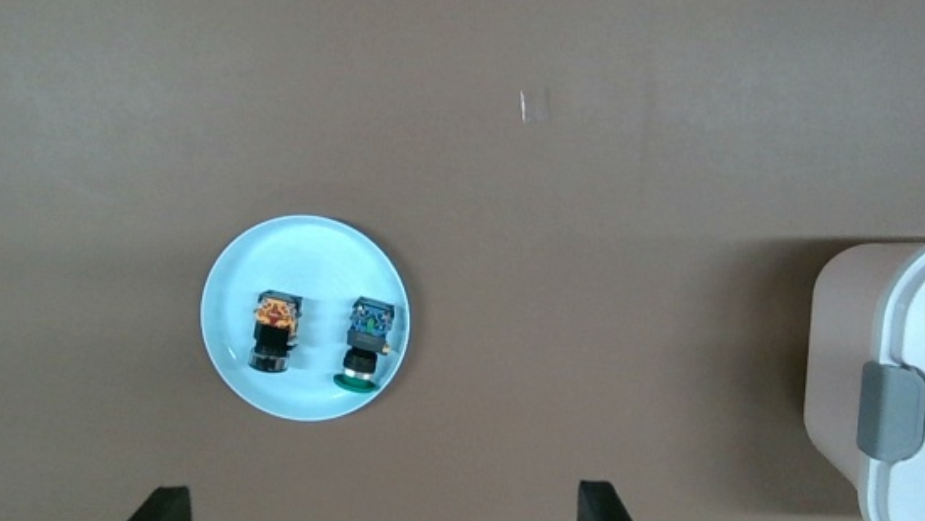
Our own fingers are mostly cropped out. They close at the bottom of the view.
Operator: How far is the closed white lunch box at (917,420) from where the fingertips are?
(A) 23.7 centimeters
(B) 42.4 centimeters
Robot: B
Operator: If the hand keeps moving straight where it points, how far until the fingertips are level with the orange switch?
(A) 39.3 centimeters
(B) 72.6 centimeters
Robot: A
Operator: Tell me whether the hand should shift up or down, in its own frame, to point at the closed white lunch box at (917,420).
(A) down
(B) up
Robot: A
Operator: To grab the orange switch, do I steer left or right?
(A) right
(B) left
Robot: B
